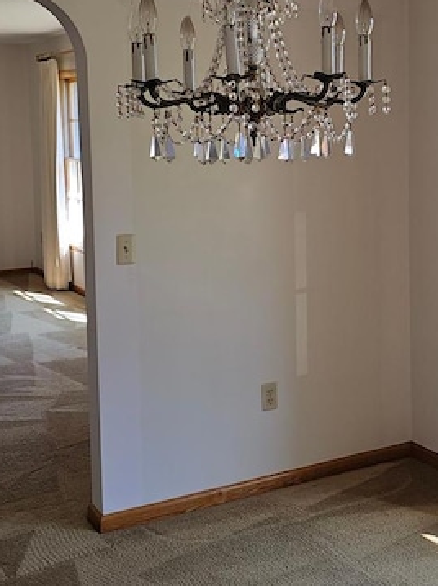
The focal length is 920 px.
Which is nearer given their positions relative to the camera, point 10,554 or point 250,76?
point 250,76

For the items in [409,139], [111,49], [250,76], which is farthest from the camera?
[409,139]

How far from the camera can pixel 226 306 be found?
4127 millimetres

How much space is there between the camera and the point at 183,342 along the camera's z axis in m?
4.05

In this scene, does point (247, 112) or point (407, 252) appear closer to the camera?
point (247, 112)

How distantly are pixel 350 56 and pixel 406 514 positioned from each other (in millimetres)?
2168

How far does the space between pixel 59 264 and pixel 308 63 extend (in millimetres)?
5615

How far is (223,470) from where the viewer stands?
13.9 feet

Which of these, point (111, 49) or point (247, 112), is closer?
point (247, 112)

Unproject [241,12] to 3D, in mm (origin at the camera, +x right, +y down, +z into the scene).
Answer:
(44, -573, 1853)

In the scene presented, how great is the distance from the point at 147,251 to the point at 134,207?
0.19 meters

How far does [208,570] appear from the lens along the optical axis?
11.8 ft

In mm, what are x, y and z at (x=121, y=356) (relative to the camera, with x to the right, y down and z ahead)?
(-394, 254, 3927)

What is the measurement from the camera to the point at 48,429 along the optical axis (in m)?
5.31

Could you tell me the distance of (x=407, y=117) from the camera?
4381 millimetres

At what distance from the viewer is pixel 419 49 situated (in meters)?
4.23

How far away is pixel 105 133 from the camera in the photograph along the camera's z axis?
3.77m

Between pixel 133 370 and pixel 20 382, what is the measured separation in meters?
2.49

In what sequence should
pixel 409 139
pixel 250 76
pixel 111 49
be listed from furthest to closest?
pixel 409 139
pixel 111 49
pixel 250 76

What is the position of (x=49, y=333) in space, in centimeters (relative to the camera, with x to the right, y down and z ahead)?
(-133, 30, 761)

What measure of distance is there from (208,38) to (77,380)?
9.74 feet

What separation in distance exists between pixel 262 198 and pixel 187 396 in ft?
3.04

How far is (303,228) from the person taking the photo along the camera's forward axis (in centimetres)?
425
